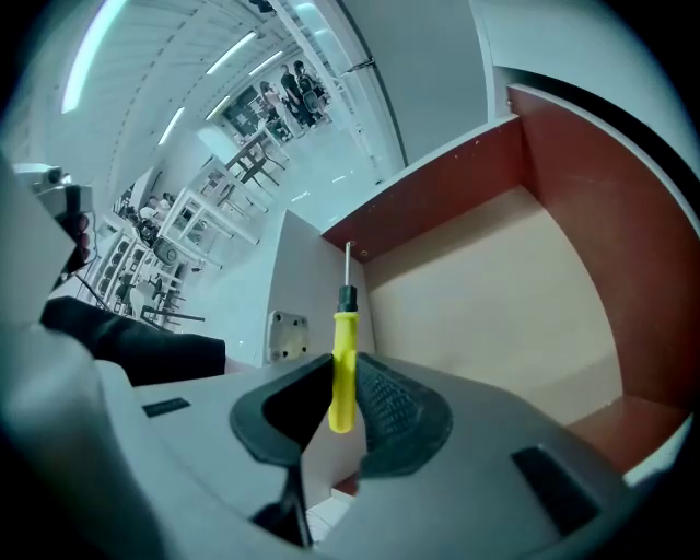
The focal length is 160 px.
depth from camera for the yellow-handled screwdriver at pixel column 341, row 373
No need to be exact. 11 cm
Depth of the spot at column 388, row 246 from the viewer? No need to be exact. 25 cm
How far does the camera sit from the spot at column 207, row 218? No need to be exact. 166 cm
Tell me how far into the scene the spot at column 263, row 187 sits, measured from the camera. No need to be exact. 220 cm
Next, the distance between the yellow-handled screwdriver at pixel column 341, row 373 and the spot at column 388, row 246. No need to be exact. 19 cm
What is the distance between the camera and the spot at column 483, row 155? No need to be exact. 12 cm
I need to know: is the spot at column 410, row 128 nearer the camera than the spot at column 290, row 190 is? (Y/N) Y
